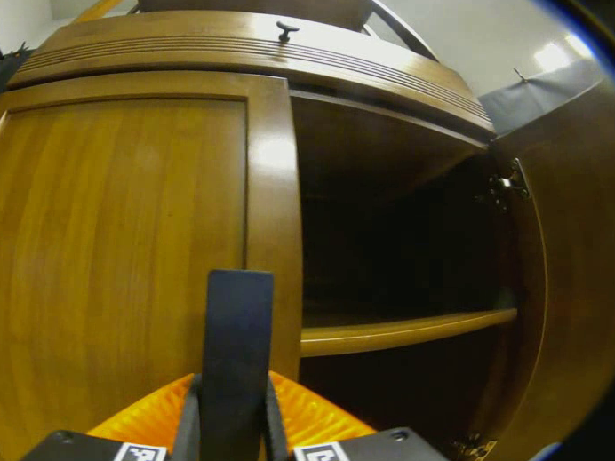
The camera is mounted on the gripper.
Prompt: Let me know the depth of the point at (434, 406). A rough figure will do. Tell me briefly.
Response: About 33 centimeters from the camera.

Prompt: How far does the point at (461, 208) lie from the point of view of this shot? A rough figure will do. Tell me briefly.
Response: Depth: 37 centimeters.

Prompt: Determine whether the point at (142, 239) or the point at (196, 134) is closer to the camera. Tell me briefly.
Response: The point at (142, 239) is nearer.

